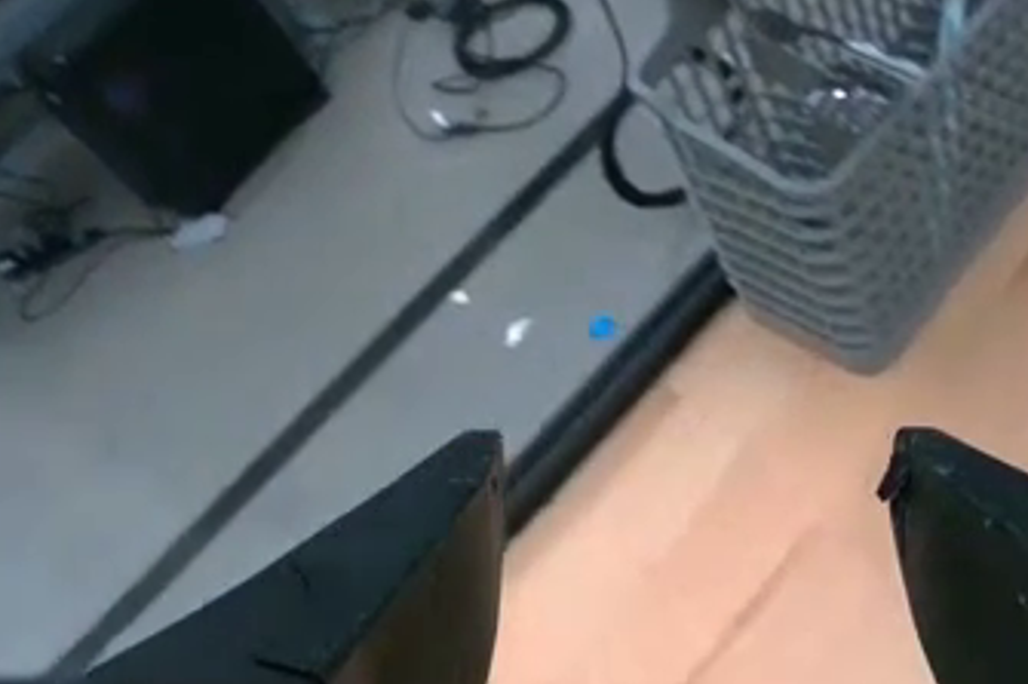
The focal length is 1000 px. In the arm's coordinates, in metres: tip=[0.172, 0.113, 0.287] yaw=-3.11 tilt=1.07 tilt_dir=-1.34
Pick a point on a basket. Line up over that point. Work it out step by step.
Basket: at (906, 102)
Where the gripper would land: below the image
Error right in the image ~ 0.050 m
Error up in the image ~ 0.244 m
Image right, in the arm's axes = (cos(yaw), sin(yaw)) = (cos(-3.11), sin(-3.11)) = (-1.000, -0.032)
Image up, in the arm's axes = (-sin(yaw), cos(yaw)) = (0.032, -1.000)
Move = error right * image right + error up * image up = 0.050 * (-1.000, -0.032) + 0.244 * (0.032, -1.000) = (-0.042, -0.246) m
Goal = tip + move = (0.172, 0.113) + (-0.042, -0.246) = (0.130, -0.133) m
Distance to move = sqrt((-0.042)**2 + (-0.246)**2) = 0.250 m
Lined up before moving (within 0.02 m)? 0.250 >= 0.02, so no
